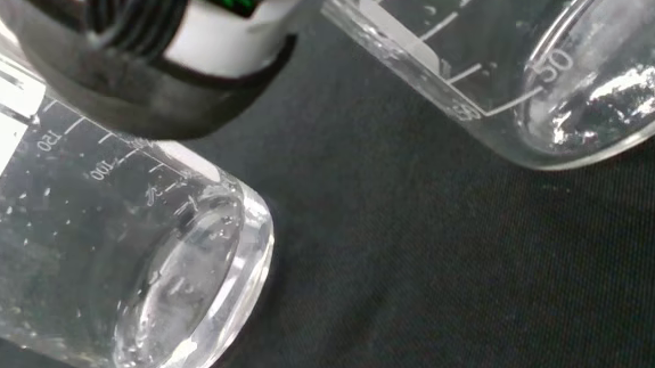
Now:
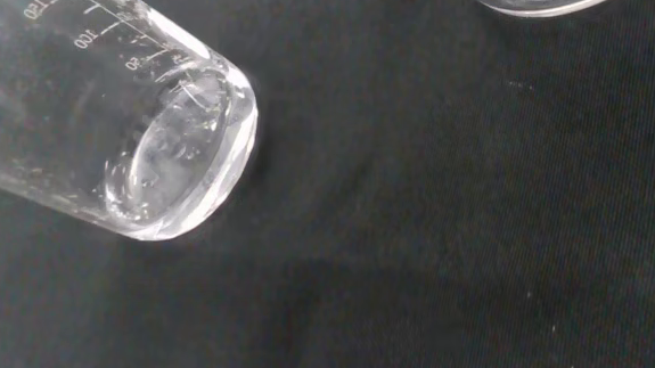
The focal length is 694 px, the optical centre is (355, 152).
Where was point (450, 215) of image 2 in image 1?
[475, 354]
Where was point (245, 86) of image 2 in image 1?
[261, 211]
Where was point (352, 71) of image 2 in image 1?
[371, 186]
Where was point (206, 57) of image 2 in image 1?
[217, 181]
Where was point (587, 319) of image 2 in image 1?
out of view
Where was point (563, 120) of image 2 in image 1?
[608, 226]
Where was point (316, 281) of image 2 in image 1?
out of view
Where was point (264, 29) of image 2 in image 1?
[289, 150]
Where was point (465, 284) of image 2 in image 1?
out of view
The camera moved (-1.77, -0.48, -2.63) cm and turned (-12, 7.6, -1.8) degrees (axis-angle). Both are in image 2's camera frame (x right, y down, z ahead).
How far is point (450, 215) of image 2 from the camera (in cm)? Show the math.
Same point in image 1: (475, 354)
Lens distortion: small
Without the rotation = (475, 354) rotated by (12, -7.6, 1.8) degrees = (375, 204)
Parallax in x = 375 - 450 = -75 px
Pixels from centre = 375 - 355 = 20 px
Depth = (focal length × move right - pixels from centre × move ahead) / parallax = (694 × (-1.77) - 20 × (-2.63)) / (-75) = (-1228.38 - (-52.6)) / (-75) = -1175.78 / (-75) = 15.7 cm
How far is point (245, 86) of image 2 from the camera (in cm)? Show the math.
Same point in image 1: (261, 211)
Lens distortion: small
Without the rotation = (261, 211) rotated by (12, -7.6, 1.8) degrees = (164, 60)
Parallax in x = 164 - 245 = -81 px
Pixels from centre = 164 - 355 = -191 px
Depth = (focal length × move right - pixels from centre × move ahead) / parallax = (694 × (-1.77) - (-191) × (-2.63)) / (-81) = (-1228.38 - 502.33) / (-81) = -1730.71 / (-81) = 21.4 cm
